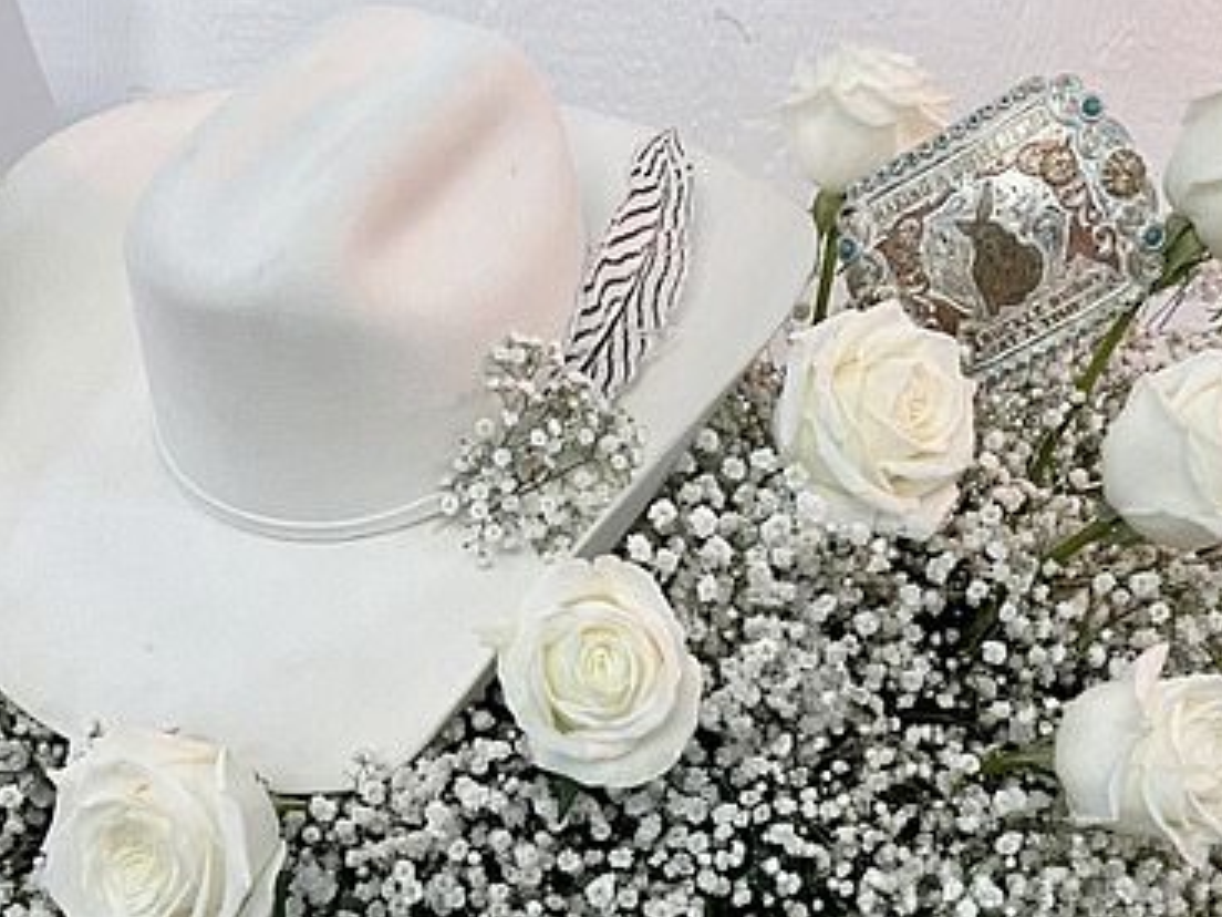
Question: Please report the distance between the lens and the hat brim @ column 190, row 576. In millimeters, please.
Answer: 1041mm, roughly.

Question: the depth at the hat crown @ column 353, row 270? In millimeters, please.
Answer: That's 982mm.

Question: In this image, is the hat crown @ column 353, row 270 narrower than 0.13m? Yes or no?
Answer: no

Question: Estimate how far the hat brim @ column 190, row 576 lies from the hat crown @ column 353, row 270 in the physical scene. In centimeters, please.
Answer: About 12.8cm, straight-line.

